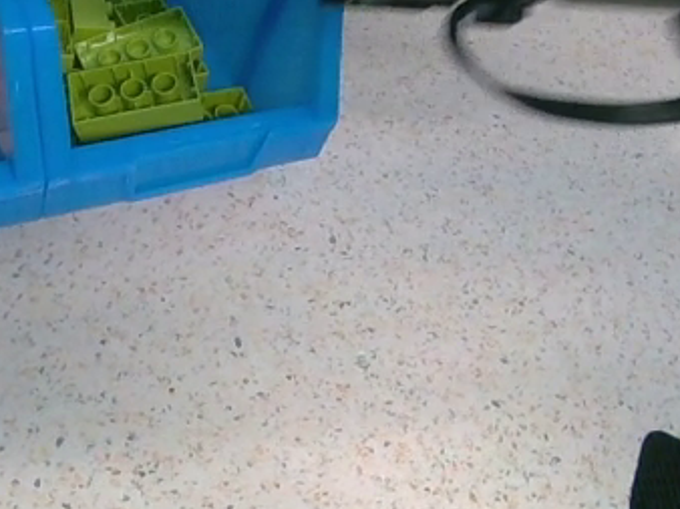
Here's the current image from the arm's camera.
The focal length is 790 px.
Q1. Pulling the tray near [167, 159] toward the side edge of the photo it's farthest from: left or right?
A1. right

Q2. Should the camera swing right or left to carry the tray near [167, 159] away from the centre of the view?
A2. right

